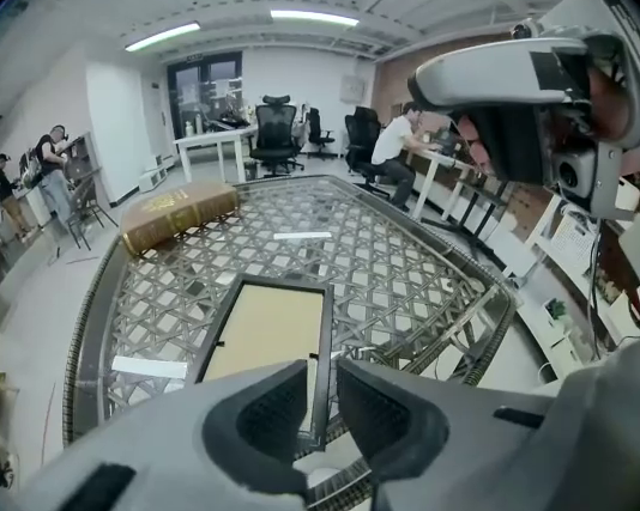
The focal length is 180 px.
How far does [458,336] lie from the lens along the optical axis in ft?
0.571

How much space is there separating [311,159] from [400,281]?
453.4cm

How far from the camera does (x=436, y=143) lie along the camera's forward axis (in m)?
1.558

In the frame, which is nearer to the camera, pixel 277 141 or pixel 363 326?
pixel 363 326

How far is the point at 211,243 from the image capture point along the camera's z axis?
0.924 ft

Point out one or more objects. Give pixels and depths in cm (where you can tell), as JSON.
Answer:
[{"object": "lattice-topped table", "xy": [89, 327]}, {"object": "brown book", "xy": [179, 214], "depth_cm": 26.2}]

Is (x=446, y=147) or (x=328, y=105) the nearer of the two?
(x=446, y=147)

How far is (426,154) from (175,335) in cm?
201.8

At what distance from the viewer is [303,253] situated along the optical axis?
0.279 metres

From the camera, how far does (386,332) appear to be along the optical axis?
181mm

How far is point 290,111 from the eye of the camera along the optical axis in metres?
2.012

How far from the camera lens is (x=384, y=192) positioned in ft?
6.933

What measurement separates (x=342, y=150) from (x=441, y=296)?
499.6 cm

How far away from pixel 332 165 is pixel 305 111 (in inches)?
49.48

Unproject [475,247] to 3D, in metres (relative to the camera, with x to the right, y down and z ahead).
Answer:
(1.500, -0.111, 1.451)

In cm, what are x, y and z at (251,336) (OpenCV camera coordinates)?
(-6.3, 7.4, 15.0)

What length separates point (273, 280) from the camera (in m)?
0.201

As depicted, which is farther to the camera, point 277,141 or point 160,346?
point 277,141
